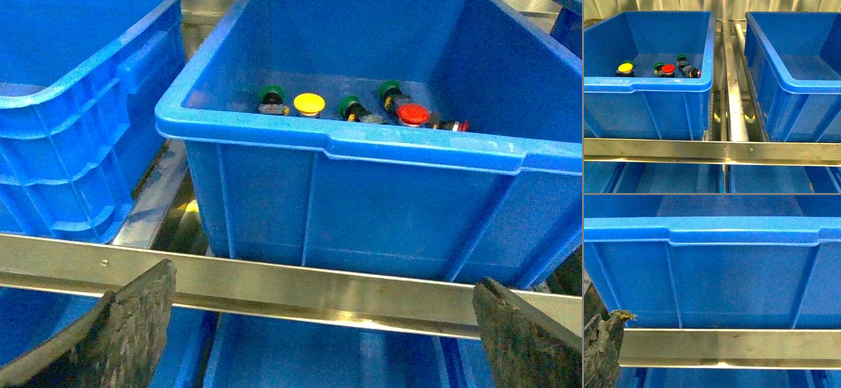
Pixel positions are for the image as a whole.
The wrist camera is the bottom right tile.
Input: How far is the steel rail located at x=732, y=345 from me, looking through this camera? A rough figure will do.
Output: I'd say 29 centimeters.
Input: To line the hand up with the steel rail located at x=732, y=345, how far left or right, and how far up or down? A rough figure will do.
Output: 1 centimeter right and 15 centimeters down to line up with the steel rail located at x=732, y=345.
